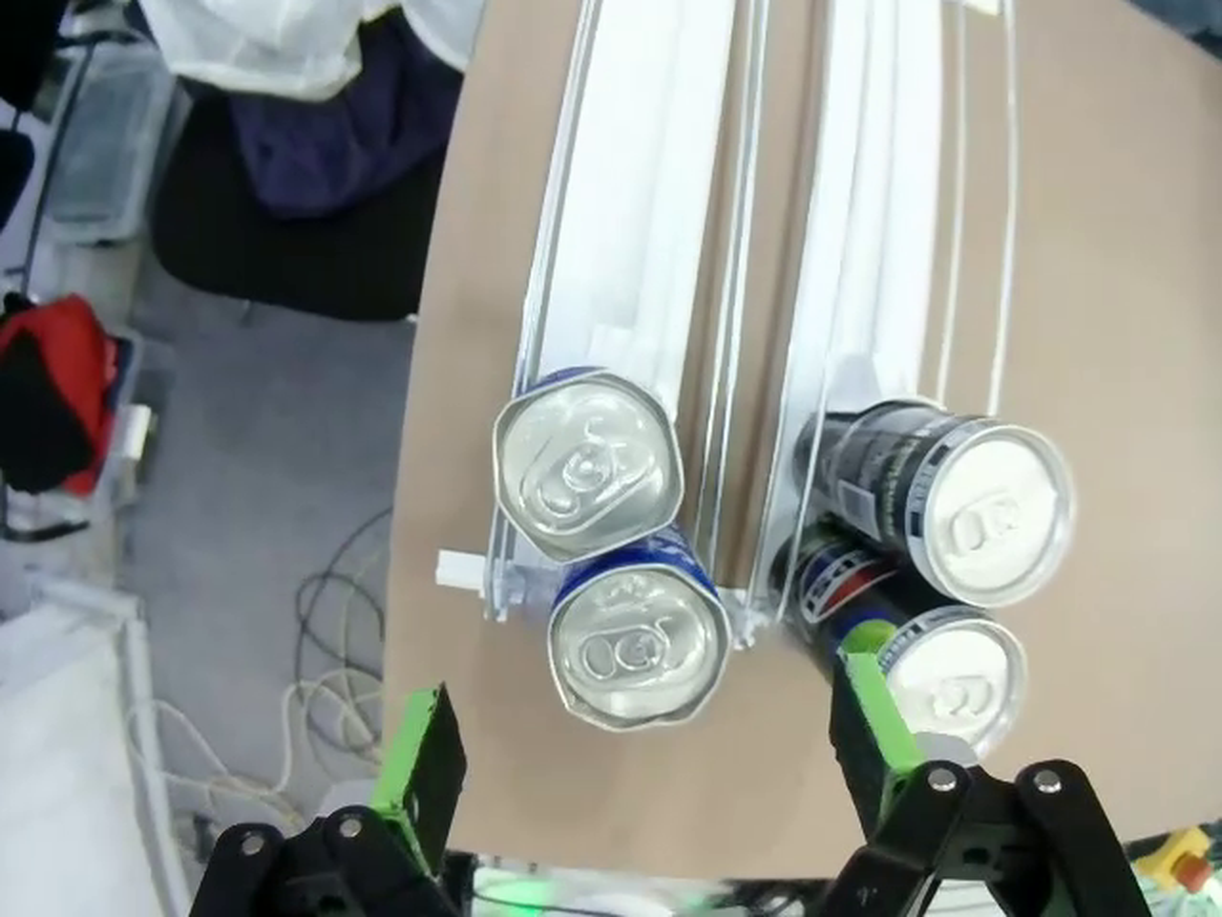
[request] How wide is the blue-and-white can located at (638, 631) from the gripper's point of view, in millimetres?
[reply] 50 mm
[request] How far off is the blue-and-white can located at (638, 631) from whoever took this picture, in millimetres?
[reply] 186 mm
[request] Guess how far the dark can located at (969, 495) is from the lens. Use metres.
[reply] 0.182 m
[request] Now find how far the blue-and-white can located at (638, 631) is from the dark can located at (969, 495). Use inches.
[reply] 4.0 in
